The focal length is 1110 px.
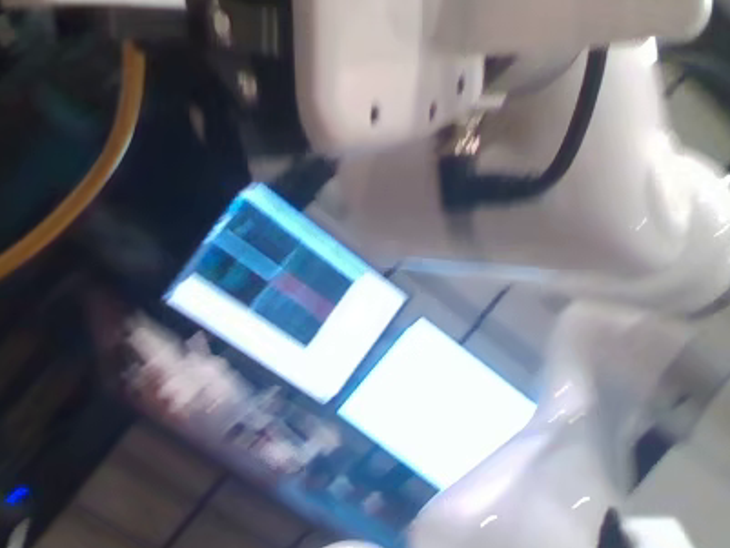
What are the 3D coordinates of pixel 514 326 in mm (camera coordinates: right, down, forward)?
(388, 137, 2924)

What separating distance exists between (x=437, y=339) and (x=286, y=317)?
421 mm

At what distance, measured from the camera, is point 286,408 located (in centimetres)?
243.8

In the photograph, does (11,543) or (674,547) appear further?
(11,543)

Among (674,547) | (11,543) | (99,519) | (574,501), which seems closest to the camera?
(674,547)

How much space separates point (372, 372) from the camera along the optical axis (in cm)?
271.1

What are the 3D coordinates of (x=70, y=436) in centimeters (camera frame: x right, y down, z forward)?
(-59.1, 32.5, 221.2)

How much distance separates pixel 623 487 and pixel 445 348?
209.8 centimetres

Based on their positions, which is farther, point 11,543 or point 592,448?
point 11,543

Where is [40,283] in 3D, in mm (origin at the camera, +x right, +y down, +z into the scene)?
(-726, 21, 2461)

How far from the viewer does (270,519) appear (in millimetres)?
2714

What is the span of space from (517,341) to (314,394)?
2.136 ft

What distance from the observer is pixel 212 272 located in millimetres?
2483

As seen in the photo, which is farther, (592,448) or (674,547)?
(592,448)

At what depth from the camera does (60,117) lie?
262.9 centimetres

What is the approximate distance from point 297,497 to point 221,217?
0.65 meters

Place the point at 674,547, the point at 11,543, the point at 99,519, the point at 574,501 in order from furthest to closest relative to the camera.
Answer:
the point at 99,519, the point at 11,543, the point at 574,501, the point at 674,547

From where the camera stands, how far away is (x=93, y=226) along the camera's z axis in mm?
2492

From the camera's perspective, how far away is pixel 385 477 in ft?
8.46

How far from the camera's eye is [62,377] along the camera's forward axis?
2.25 m

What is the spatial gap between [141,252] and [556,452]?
76.85 inches

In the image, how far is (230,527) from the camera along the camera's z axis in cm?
269.2

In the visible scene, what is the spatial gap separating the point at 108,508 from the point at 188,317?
50.0 cm
